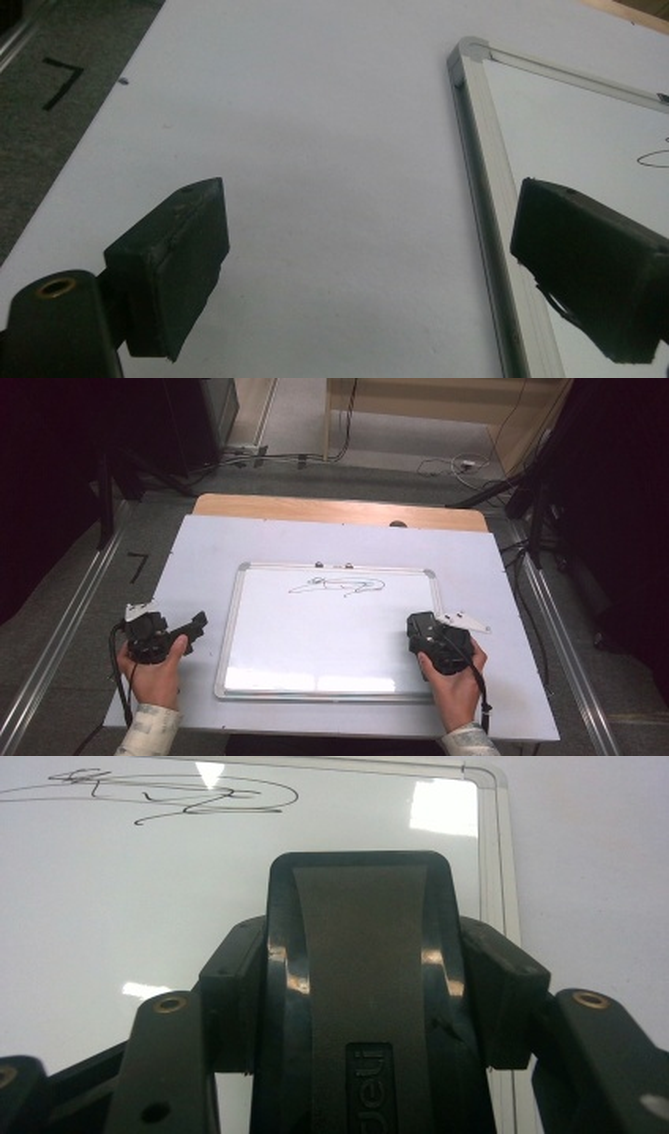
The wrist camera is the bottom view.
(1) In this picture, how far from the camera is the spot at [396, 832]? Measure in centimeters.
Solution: 20 cm
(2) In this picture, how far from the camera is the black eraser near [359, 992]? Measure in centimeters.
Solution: 8 cm
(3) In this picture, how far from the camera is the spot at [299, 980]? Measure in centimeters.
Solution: 8 cm
